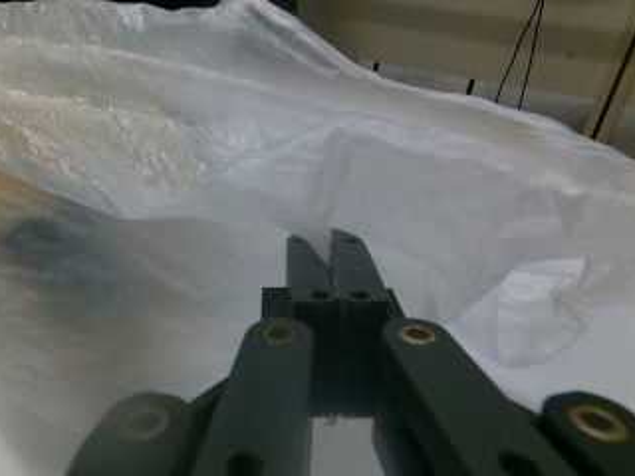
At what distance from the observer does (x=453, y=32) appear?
139.1cm

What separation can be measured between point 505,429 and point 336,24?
5.588 feet

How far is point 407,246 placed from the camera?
16.9 centimetres

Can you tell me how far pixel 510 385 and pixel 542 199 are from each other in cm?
10.2

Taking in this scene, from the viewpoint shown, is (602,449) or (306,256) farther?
(306,256)

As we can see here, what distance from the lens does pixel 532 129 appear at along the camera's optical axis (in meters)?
0.188

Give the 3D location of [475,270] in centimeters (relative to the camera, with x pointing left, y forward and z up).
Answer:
(-6.1, 17.2, -1.3)

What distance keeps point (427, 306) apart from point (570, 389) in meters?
0.102

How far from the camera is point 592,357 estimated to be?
0.229 metres

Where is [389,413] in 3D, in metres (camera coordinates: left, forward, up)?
(-0.012, 0.074, -0.030)

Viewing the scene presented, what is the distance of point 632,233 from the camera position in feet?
0.561

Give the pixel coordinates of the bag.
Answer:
[278, 149]

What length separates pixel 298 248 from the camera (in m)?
0.113

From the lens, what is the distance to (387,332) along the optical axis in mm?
73

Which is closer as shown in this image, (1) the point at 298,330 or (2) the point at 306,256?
(1) the point at 298,330

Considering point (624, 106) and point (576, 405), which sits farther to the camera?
point (624, 106)

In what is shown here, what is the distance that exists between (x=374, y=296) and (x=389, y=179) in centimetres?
9.4

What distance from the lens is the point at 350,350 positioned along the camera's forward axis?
82 millimetres
